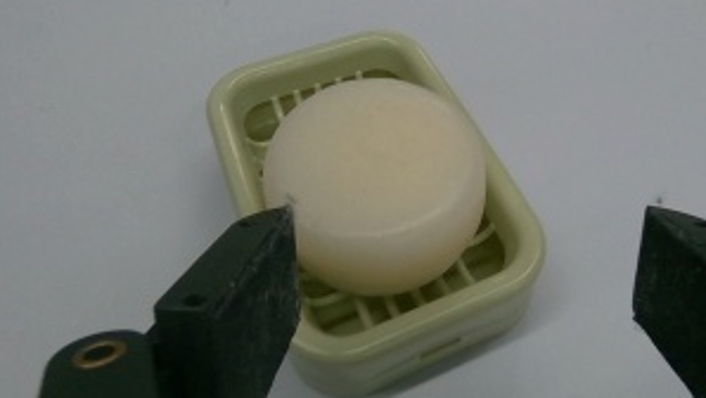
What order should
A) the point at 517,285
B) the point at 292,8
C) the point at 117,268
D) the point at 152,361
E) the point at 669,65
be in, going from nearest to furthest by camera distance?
1. the point at 152,361
2. the point at 517,285
3. the point at 117,268
4. the point at 669,65
5. the point at 292,8

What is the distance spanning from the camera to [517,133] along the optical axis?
21.5cm

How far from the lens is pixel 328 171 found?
0.15 meters

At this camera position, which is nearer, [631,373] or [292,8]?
[631,373]

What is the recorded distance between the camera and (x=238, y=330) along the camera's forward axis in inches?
2.96

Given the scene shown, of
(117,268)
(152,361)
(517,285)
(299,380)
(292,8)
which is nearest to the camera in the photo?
(152,361)

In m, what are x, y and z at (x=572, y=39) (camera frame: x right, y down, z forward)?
(0.108, -0.079, 0.245)

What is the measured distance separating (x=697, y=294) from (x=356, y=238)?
3.36 inches

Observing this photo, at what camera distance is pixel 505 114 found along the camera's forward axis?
0.22 metres

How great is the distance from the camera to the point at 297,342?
141mm

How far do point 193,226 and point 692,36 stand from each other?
0.25 m

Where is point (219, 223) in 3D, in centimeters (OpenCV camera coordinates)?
(-5.0, 1.0, 20.3)

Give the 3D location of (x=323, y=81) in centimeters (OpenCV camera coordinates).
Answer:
(-1.1, -4.7, 21.0)

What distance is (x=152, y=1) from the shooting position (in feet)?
0.93

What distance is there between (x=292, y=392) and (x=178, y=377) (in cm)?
10.0

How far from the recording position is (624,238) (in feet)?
0.60

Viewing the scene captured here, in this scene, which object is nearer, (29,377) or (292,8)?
(29,377)

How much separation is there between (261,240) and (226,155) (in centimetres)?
10.1

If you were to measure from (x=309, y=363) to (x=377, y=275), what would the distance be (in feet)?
0.10

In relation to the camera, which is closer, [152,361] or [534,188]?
[152,361]

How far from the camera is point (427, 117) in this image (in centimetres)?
15.9

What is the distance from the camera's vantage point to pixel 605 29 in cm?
24.8

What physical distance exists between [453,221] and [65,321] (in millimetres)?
137
